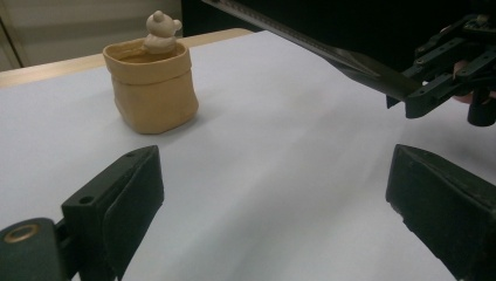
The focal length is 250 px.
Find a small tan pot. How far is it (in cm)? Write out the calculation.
Location: (152, 80)
Opposite edges: (115, 93), (190, 77)
Apparent size = sqrt((190 - 115)^2 + (93 - 77)^2) = 77 px
Real size: about 7.1 cm
Distance from the camera = focal length * real size / apparent size = 250 * 7.1 / 77 = 23.1 cm
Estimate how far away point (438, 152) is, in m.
0.297
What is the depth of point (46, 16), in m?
1.141
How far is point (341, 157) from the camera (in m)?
0.269
